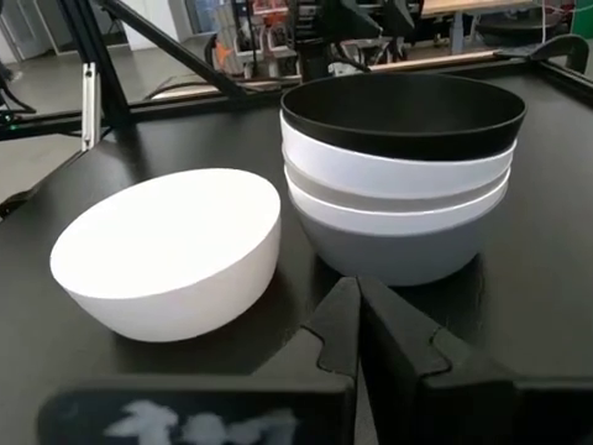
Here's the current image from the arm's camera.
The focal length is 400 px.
How much is the distance from pixel (446, 126) to pixel (500, 57) (millimetres)? Leave out the unit. Answer: 496
At what distance from the camera does the black bowl seen at (402, 114) appear (millimetres)? Leave out the unit. Answer: 337
What's the distance from my viewpoint to pixel (446, 126) (millimetres)? Leave out the unit. Answer: 324
Which one is deeper in the image, pixel (332, 310) or pixel (518, 299)? Answer: pixel (518, 299)
What's the camera's distance to pixel (87, 318) (millimetres)? Leave out the unit. Answer: 307
Does pixel (500, 57) appear closer to the camera than pixel (576, 19) in this picture? Answer: Yes
